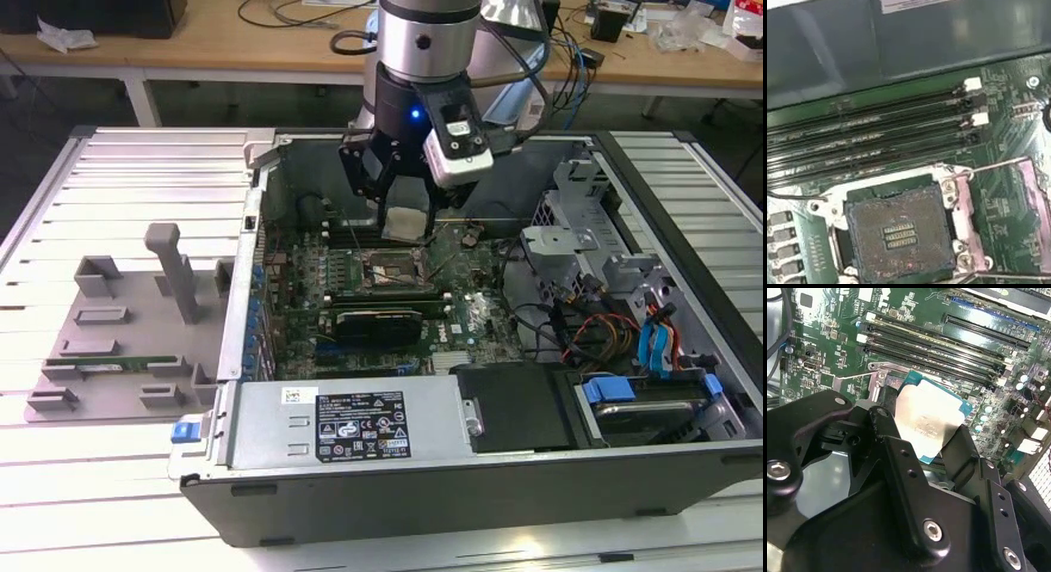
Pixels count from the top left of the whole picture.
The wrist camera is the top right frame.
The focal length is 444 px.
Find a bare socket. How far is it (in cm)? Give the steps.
Pixel: (896, 236)
Opposite edges: (832, 249), (971, 220)
Size in the image = √((971 - 832)² + (249 - 220)²) = 142 px
Actual size ≈ 8.6 cm
Depth = focal length × actual size / size in the image = 444 × 8.6 / 142 = 26.9 cm
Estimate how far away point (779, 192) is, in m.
0.272
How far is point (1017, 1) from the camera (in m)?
0.184
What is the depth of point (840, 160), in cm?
27.2
